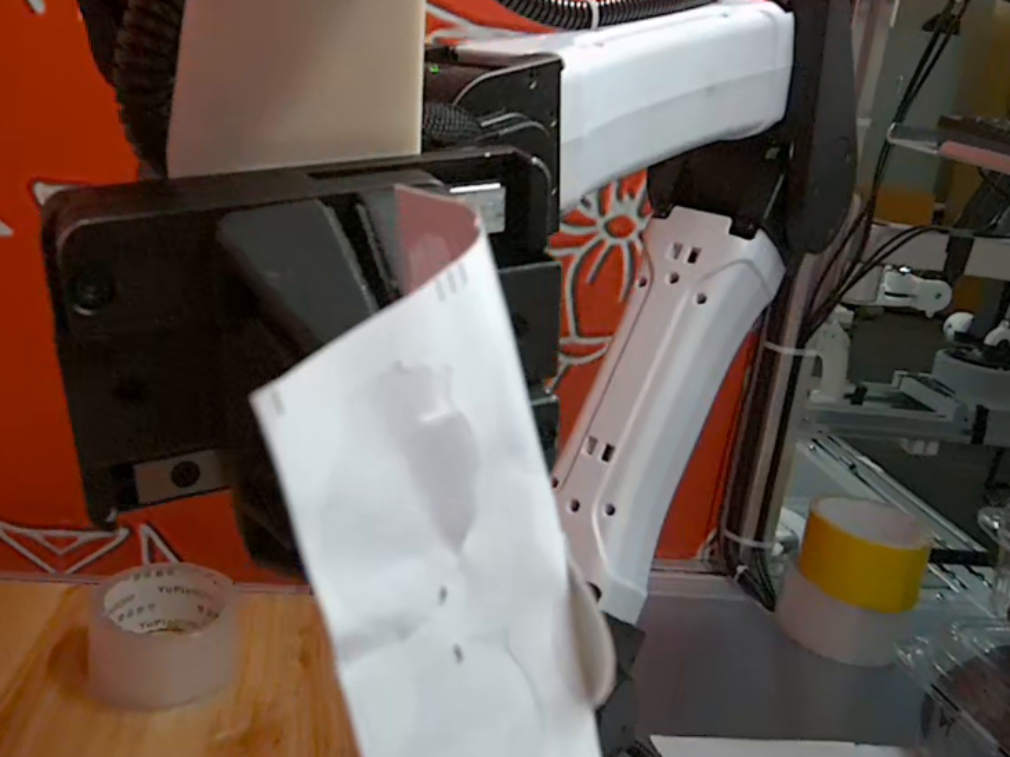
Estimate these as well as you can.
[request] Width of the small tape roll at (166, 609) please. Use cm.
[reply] 9.0 centimeters wide.
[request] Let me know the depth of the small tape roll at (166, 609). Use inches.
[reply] Roughly 23.8 inches from the viewpoint.
